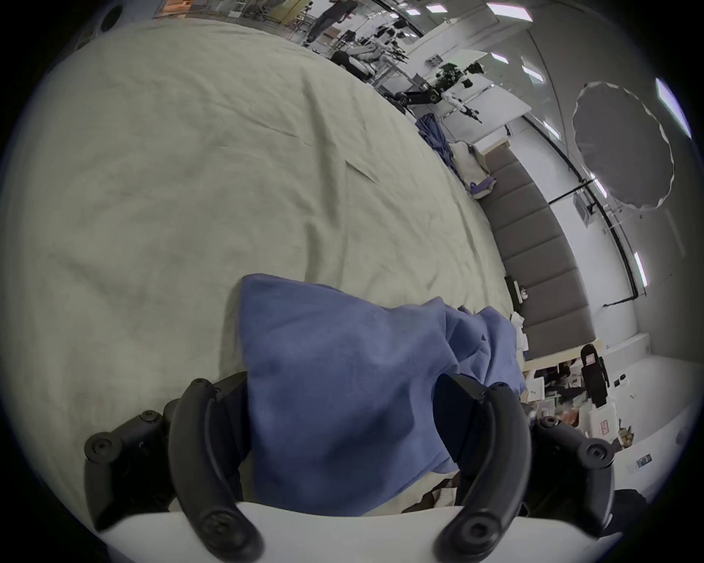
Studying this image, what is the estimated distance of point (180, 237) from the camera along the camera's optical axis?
0.09 m

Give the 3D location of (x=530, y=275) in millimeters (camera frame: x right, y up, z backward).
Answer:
(779, 28, -691)

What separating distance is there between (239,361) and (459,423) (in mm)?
108

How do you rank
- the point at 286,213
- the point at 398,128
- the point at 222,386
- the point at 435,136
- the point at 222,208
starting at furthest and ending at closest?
1. the point at 435,136
2. the point at 398,128
3. the point at 286,213
4. the point at 222,208
5. the point at 222,386

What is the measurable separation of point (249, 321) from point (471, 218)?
0.74 meters

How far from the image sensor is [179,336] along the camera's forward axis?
0.244ft

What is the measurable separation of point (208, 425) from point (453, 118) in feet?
12.35

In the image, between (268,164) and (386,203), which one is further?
(386,203)

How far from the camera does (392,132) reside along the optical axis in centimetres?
43.3

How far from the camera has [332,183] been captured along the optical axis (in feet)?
0.62

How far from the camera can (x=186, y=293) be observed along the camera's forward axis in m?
0.08

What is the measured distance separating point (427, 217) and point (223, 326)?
12.84 inches

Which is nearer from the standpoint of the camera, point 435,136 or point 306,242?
point 306,242

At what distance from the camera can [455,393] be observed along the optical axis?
0.08 meters

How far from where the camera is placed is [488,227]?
83.7 cm

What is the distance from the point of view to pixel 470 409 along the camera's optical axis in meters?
0.07

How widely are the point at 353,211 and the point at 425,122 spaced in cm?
96.9

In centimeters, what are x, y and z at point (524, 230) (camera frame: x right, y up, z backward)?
(79.7, 23.9, -72.8)

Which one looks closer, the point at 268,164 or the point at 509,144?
the point at 268,164

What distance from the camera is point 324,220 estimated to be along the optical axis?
16.4 cm

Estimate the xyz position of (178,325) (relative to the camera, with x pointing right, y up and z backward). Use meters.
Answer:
(-0.084, -0.021, -0.076)

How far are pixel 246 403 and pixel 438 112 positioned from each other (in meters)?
4.11

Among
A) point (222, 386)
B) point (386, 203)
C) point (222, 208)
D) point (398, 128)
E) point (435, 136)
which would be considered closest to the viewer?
point (222, 386)
